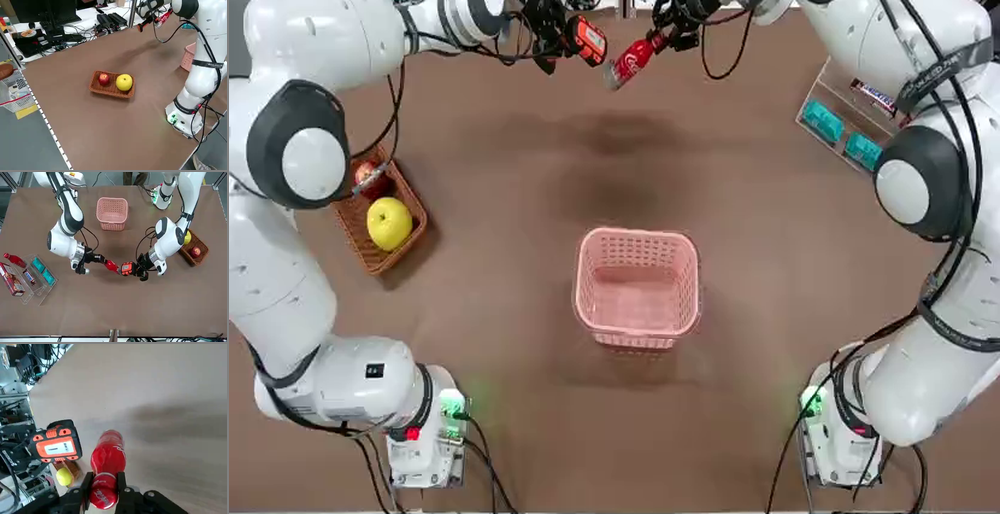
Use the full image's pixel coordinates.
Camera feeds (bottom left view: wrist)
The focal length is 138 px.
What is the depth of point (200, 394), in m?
0.314
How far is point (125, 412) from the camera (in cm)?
48.4
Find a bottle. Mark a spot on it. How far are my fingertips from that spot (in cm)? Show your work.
Where the fingertips would meet: at (106, 477), depth ≈ 15.6 cm
Bottle: at (107, 457), depth ≈ 16.9 cm
Ahead = object depth − fingertip depth = 16.9 − 15.6 = 1.3 cm
Right of the fingertips ≈ 0.1 cm
Down from the fingertips ≈ -2.0 cm
Distance = √(ahead² + right² + down²) = √(1.3² + 0.1² + (-2.0)²) = 2.4 cm
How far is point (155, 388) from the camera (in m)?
0.383
